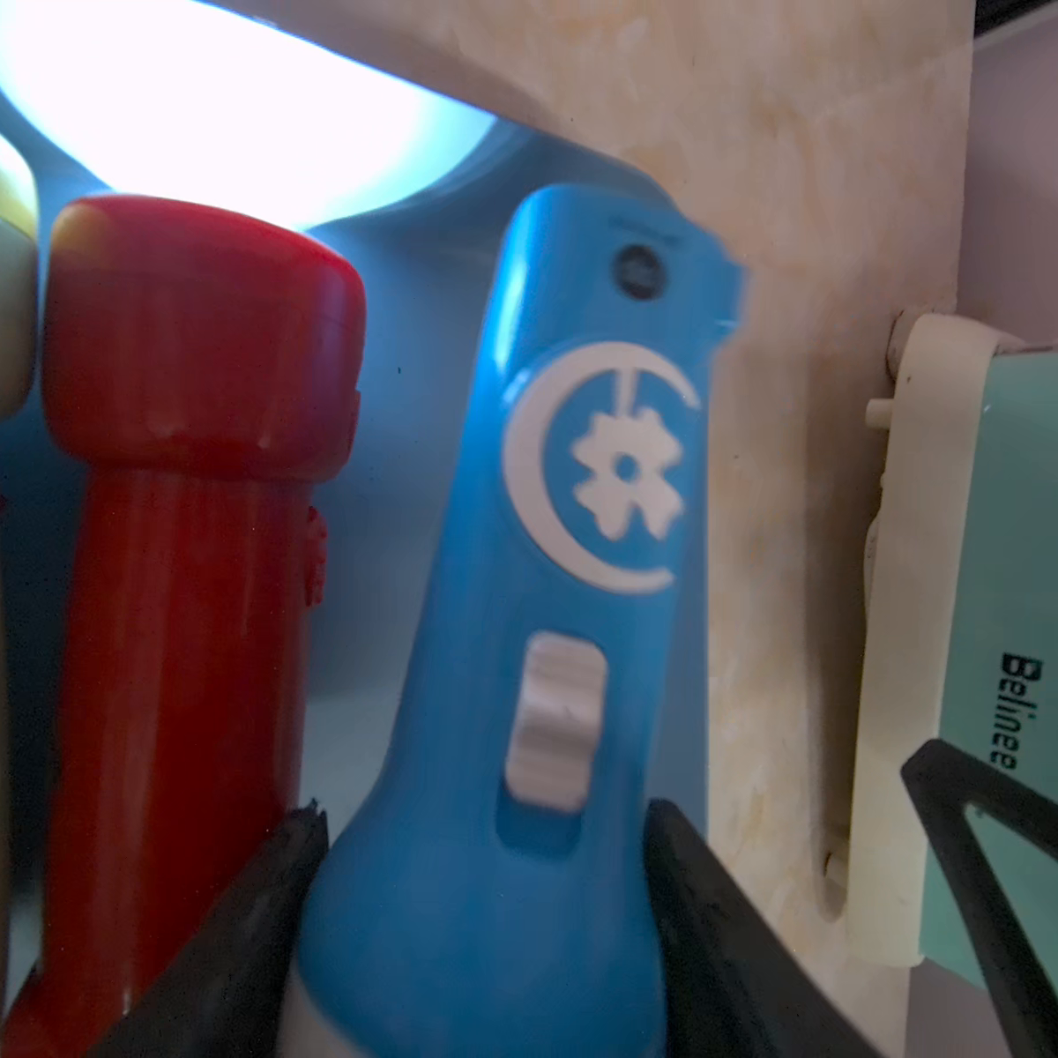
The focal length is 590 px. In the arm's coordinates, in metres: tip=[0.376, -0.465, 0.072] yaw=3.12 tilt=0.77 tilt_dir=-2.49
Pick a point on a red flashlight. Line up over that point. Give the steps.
Red flashlight: at (205, 314)
Where the gripper would land: (473, 844)
Gap right in the picture ≈ -0.037 m
Gap up in the picture ≈ 0.075 m
Picture right, in the arm's axes = (cos(yaw), sin(yaw)) = (cos(3.12), sin(3.12)) = (-1.000, 0.022)
Picture up, in the arm's axes = (-sin(yaw), cos(yaw)) = (-0.022, -1.000)
Move = gap right × picture right + gap up × picture up = -0.037 × (-1.000, 0.022) + 0.075 × (-0.022, -1.000) = (0.035, -0.076) m
Target = tip + move = (0.376, -0.465) + (0.035, -0.076) = (0.411, -0.541) m
Length of the move = √(0.035² + (-0.076)²) = 0.084 m
Lined up before moving (within 0.02 m)? 0.084 ≥ 0.02, so no
